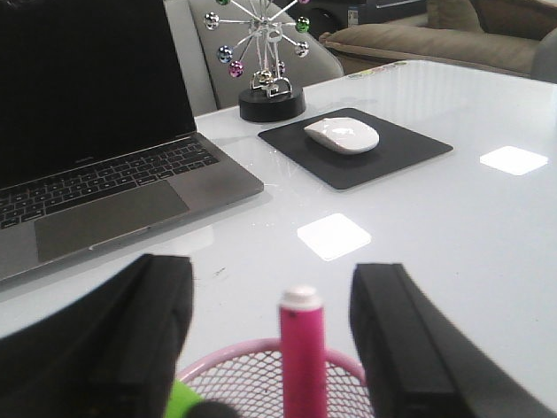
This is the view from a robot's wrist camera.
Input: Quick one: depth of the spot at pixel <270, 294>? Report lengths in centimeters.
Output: 33.0 centimeters
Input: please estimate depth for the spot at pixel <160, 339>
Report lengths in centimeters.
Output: 8.4 centimeters
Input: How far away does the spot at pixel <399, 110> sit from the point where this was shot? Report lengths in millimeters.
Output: 636 millimeters
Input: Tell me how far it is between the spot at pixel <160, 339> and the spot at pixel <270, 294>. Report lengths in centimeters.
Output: 24.9 centimeters
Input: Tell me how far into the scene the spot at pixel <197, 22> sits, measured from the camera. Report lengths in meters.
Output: 0.866 meters
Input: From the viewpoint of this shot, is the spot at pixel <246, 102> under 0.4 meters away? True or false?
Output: false
